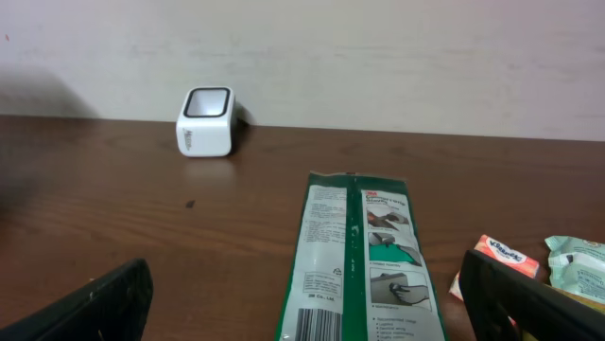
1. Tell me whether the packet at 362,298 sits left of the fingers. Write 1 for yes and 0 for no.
0
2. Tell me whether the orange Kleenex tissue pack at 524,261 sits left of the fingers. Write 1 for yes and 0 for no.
0
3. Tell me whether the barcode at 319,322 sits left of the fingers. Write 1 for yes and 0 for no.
0
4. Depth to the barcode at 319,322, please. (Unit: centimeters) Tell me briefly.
Depth: 24.5 centimetres.
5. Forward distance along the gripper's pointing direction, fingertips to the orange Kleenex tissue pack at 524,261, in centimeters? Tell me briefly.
Close to 15.2 centimetres.
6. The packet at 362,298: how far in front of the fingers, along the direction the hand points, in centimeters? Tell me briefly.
Around 12.4 centimetres to go.
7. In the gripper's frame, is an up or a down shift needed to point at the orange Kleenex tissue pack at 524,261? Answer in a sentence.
Move down.
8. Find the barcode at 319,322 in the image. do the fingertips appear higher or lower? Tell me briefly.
The fingertips are higher in the image.
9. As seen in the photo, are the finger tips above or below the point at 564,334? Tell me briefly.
The finger tips appear above the point at 564,334 in the photo.
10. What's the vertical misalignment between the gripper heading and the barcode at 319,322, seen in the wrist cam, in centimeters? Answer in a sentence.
Move 14.2 centimetres down.
